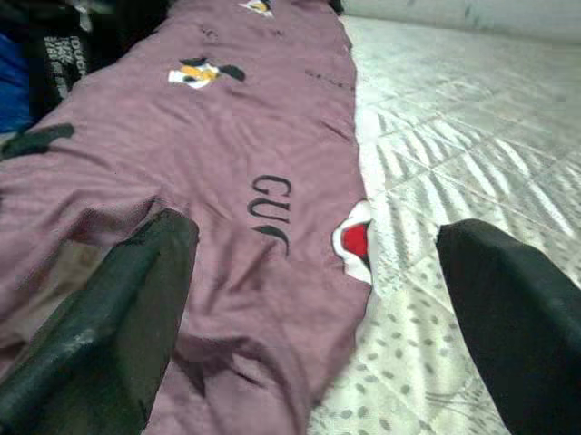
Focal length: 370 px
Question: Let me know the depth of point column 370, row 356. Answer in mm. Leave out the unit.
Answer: 286

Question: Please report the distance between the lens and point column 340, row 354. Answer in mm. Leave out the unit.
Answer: 260

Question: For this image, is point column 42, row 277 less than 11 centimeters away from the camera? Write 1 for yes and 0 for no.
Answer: 0

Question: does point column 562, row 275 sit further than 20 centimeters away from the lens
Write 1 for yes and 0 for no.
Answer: 0

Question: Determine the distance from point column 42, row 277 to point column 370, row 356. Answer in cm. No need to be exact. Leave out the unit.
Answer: 23

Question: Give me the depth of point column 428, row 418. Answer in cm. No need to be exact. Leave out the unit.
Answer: 25

